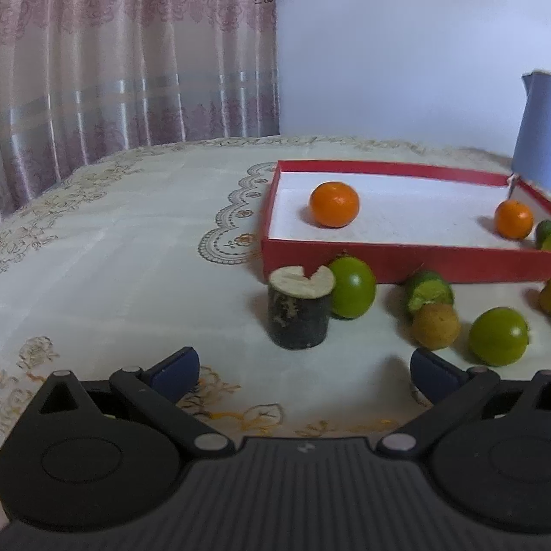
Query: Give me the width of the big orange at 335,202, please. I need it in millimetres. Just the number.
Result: 43
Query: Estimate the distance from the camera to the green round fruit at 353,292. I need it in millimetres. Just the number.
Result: 174
